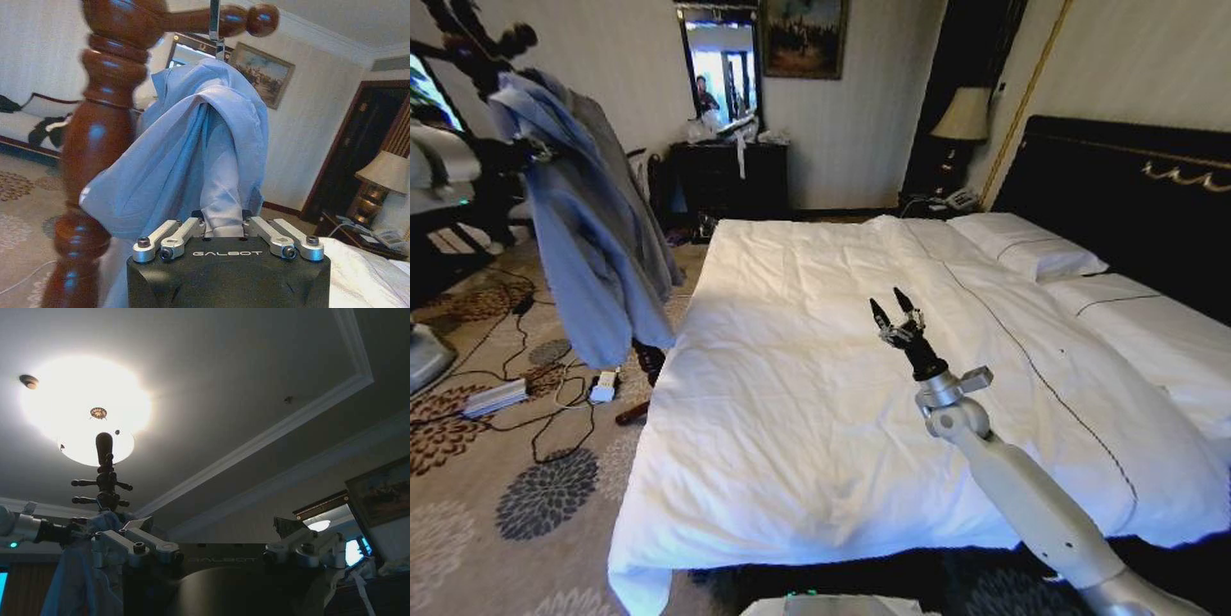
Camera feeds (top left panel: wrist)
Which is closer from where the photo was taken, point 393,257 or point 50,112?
point 393,257

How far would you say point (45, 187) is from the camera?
2.388 meters

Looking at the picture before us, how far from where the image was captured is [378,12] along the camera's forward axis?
2.374 metres

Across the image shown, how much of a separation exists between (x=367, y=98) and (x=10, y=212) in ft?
13.390

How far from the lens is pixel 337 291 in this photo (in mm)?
1226

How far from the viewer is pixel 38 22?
2867 millimetres

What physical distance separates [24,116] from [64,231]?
318.3 cm

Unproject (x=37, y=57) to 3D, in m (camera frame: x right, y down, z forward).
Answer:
(-1.999, -1.182, 2.961)

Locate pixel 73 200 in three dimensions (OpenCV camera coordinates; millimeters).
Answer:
(-157, 52, 295)

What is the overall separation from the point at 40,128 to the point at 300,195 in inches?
136.43

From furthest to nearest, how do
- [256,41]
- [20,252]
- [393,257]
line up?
[256,41] > [393,257] > [20,252]

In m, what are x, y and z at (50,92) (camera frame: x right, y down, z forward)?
(-1.915, -0.800, 3.075)

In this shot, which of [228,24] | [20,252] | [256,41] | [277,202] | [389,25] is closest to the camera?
[228,24]

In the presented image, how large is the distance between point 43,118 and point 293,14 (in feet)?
10.559

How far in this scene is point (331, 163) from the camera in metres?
3.540

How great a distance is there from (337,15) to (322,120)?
4.348 feet

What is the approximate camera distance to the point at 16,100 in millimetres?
3060

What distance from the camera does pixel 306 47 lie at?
321.9cm

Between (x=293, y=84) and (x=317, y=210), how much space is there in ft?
6.028

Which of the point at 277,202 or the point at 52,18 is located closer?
the point at 52,18

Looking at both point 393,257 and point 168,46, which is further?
point 168,46

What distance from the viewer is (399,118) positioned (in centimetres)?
260.5

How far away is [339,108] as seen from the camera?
3492mm
